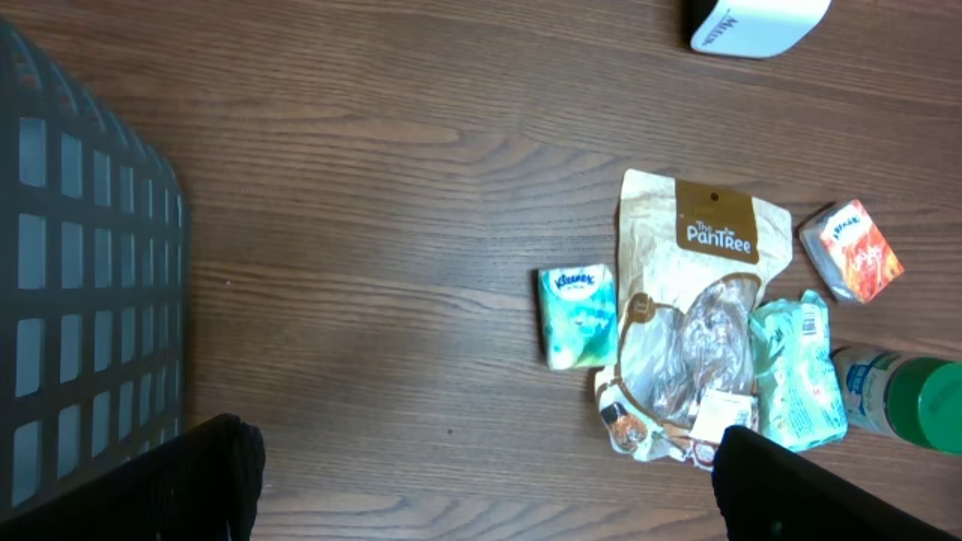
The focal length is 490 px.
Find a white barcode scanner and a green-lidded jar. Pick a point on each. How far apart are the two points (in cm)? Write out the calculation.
White barcode scanner: at (749, 29), depth ≈ 38.1 cm
Green-lidded jar: at (899, 388), depth ≈ 35.4 cm
Difference in the image plane ≈ 29.3 cm
Depth difference = 38.1 - 35.4 = 2.7 cm
Straight-line distance = √(difference in the image plane² + depth difference²) = √(29.3² + 2.7²) = 29.4 cm
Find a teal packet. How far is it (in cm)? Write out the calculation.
Location: (803, 421)
Edges: (781, 300), (807, 448)
Size in pixels = √((807 - 781)² + (448 - 300)²) = 150 px
Physical size ≈ 11.9 cm
Distance from the camera = focal length × physical size / size in pixels = 490 × 11.9 / 150 = 38.9 cm
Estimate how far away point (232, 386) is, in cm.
35.3
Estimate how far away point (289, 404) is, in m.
0.359
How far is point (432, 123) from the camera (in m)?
0.379
